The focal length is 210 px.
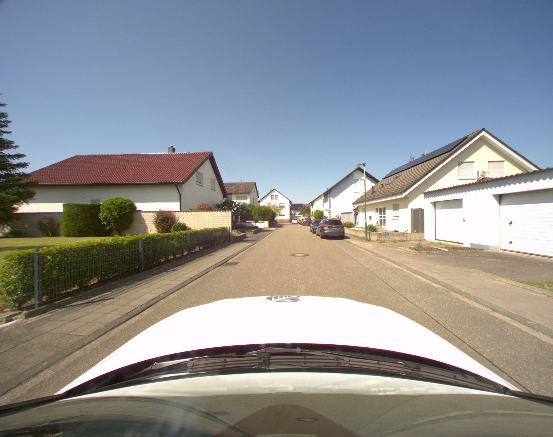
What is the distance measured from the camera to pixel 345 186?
41987 millimetres

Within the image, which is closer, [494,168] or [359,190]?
[494,168]

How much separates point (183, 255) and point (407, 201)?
1551 centimetres

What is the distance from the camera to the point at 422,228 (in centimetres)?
1414

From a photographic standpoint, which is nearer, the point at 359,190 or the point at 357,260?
the point at 357,260

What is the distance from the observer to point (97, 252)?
4.78 metres

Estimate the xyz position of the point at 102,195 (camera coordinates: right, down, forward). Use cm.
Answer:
(-1461, -180, 1702)

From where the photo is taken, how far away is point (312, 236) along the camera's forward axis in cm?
1700

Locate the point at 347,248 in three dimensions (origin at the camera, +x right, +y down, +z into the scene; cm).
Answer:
(342, 157, 1049)

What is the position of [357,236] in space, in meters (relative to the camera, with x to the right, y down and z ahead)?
(6.16, 1.50, 16.59)

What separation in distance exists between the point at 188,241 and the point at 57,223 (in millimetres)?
12877

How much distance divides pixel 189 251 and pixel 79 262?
4658 millimetres

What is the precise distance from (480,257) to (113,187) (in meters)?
23.2

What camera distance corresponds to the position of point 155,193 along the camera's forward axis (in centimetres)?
1679

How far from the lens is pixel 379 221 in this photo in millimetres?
20799

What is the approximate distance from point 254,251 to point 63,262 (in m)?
6.43

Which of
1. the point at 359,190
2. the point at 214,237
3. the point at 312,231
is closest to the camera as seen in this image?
the point at 214,237

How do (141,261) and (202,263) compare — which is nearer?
(141,261)

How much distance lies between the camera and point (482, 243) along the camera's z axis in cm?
894

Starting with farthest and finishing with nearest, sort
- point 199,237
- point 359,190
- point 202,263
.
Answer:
point 359,190 > point 199,237 > point 202,263

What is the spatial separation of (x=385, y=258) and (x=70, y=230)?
17310mm

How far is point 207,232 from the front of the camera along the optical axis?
1045cm

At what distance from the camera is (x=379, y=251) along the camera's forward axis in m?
9.34
